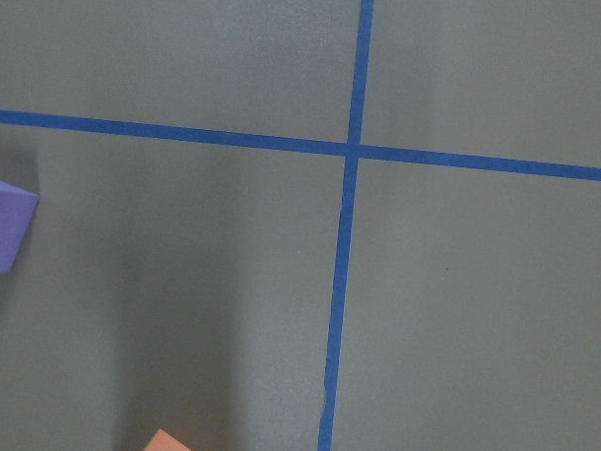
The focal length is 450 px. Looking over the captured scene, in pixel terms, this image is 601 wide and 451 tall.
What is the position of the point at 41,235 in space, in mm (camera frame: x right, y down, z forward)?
(-193, 8, 340)

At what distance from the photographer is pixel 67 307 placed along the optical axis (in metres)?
0.341

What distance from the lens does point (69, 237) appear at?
0.341 meters

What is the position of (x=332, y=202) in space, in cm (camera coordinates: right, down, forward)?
(2.4, -1.8, 34.7)

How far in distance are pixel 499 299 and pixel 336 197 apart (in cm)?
14.9

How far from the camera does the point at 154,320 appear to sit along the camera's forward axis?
344 millimetres

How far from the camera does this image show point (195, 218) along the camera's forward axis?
1.127 ft

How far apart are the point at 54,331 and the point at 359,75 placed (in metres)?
0.300

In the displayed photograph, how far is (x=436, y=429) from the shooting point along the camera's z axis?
1.157 feet

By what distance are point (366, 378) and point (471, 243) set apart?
0.433 ft

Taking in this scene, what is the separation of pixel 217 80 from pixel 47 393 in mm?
268

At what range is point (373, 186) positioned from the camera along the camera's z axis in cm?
34.8

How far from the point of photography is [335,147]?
0.346m

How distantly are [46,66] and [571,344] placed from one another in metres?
0.455

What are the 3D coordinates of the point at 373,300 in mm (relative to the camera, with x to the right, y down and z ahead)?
(56, 58, 349)

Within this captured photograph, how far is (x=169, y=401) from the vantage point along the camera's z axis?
345 millimetres

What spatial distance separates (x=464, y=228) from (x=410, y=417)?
151mm

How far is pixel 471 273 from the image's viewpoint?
351 mm
